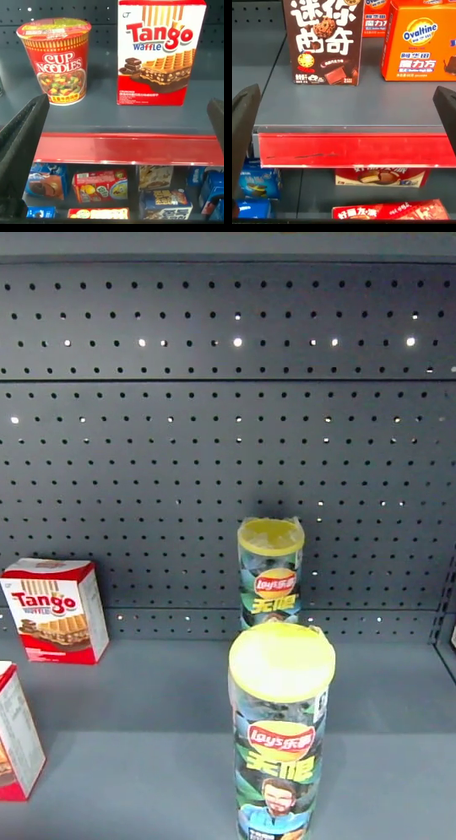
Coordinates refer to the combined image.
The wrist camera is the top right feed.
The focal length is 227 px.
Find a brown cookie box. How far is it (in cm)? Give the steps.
Location: (323, 33)
Edge pixels: (287, 29), (361, 29)
Apparent size = 361 - 287 = 74 px
True size ≈ 8.6 cm
Depth = focal length · true size / apparent size = 227 · 8.6 / 74 = 26.4 cm
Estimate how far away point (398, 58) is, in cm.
29.7
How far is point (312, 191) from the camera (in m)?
0.623
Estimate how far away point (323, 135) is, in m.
0.245
